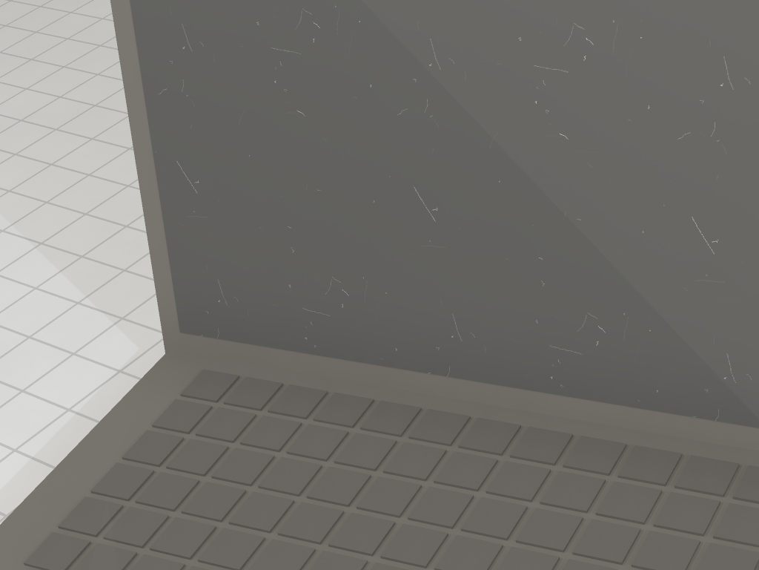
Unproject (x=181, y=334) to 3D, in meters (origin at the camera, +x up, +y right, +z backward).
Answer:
(-0.019, -0.075, -0.655)

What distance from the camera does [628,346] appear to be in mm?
559

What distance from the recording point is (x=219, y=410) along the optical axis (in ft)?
2.034

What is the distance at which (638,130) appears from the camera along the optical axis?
0.527 meters

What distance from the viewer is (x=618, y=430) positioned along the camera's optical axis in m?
0.573

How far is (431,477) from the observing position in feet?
1.866

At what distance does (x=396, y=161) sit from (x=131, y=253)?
0.215 m

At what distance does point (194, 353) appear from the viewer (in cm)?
65.6

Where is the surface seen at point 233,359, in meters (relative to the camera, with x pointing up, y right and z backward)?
(-0.028, -0.055, -0.647)

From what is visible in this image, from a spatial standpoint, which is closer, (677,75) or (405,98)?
(677,75)

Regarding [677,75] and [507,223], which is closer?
[677,75]

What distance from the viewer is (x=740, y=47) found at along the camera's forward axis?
50.0 cm

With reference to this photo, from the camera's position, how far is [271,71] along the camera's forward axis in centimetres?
58.5

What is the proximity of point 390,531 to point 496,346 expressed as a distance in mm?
77

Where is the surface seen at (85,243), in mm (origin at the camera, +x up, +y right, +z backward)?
(19, -131, -770)

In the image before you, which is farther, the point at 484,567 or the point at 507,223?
the point at 507,223

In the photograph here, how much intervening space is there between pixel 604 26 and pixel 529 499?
0.150m

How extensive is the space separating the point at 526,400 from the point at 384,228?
7.6 cm

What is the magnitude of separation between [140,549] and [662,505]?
169 mm

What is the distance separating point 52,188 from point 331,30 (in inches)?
11.49

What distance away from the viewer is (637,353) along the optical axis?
1.834 ft
